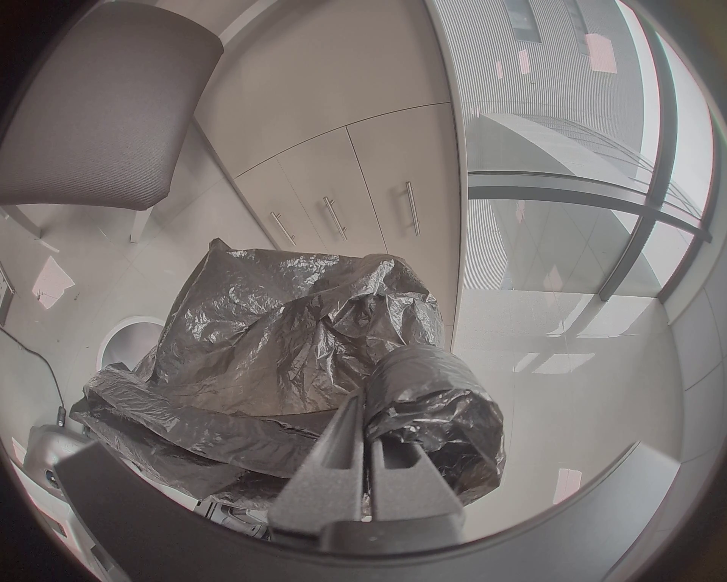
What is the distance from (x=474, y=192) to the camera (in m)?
0.729

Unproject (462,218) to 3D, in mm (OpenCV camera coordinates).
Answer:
(244, -178, 436)

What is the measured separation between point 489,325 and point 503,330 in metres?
0.104

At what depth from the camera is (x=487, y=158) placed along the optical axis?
2.247 feet

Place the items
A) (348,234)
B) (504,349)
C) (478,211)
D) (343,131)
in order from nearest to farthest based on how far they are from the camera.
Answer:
(343,131) < (348,234) < (478,211) < (504,349)

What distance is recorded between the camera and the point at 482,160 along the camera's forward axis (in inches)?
27.64

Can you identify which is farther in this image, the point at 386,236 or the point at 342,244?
the point at 342,244

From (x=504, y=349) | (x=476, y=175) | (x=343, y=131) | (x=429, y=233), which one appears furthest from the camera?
(x=504, y=349)

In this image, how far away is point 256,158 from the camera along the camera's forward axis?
0.457 meters

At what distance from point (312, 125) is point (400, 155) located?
8.51 inches

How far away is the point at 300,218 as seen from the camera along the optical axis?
60.6 centimetres

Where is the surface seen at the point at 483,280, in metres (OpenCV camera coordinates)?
(0.855, -0.077, 1.260)

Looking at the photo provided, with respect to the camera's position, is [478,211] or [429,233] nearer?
[429,233]

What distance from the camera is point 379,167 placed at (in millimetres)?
405

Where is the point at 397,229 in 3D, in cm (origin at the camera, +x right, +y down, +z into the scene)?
(9.6, -17.2, 52.9)

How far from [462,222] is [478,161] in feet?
1.892

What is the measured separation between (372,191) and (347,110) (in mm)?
199

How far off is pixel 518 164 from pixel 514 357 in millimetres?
1057

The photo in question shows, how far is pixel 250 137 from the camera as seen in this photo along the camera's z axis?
404 mm

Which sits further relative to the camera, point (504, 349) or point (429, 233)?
point (504, 349)

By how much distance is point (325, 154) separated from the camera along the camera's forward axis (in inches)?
16.17

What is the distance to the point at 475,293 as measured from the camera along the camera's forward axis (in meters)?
1.319

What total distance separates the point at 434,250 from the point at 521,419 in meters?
1.071
